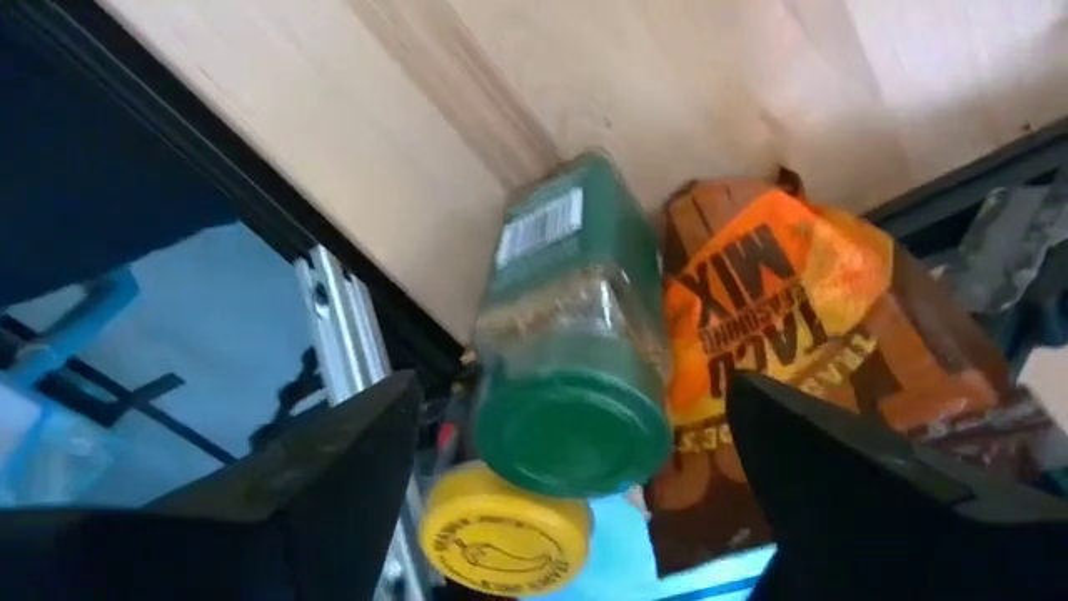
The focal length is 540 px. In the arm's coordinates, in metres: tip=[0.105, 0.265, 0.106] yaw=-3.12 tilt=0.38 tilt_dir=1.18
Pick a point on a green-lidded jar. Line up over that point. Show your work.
Green-lidded jar: at (573, 433)
Going straight down, the gripper lands at: (597, 276)
Error right in the picture ≈ -0.001 m
Error up in the picture ≈ -0.022 m
Picture right, in the arm's axes = (cos(yaw), sin(yaw)) = (cos(-3.12), sin(-3.12)) = (-1.000, -0.022)
Picture up, in the arm's axes = (-sin(yaw), cos(yaw)) = (0.022, -1.000)
Move = error right × picture right + error up × picture up = -0.001 × (-1.000, -0.022) + (-0.022) × (0.022, -1.000) = (0.001, 0.022) m
New position = tip + move = (0.105, 0.265) + (0.001, 0.022) = (0.106, 0.287) m
Length of the move = √(0.001² + 0.022²) = 0.022 m
Lined up to begin with (within 0.02 m)? 0.022 ≥ 0.02, so no
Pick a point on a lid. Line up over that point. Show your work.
Lid: at (503, 535)
Going straight down, the gripper lands at: (597, 276)
Error right in the picture ≈ -0.019 m
Error up in the picture ≈ -0.069 m
Picture right, in the arm's axes = (cos(yaw), sin(yaw)) = (cos(-3.12), sin(-3.12)) = (-1.000, -0.022)
Picture up, in the arm's axes = (-sin(yaw), cos(yaw)) = (0.022, -1.000)
Move = error right × picture right + error up × picture up = -0.019 × (-1.000, -0.022) + (-0.069) × (0.022, -1.000) = (0.017, 0.069) m
New position = tip + move = (0.105, 0.265) + (0.017, 0.069) = (0.122, 0.334) m
Length of the move = √(0.017² + 0.069²) = 0.071 m
Lined up to begin with (within 0.02 m)? 0.071 ≥ 0.02, so no
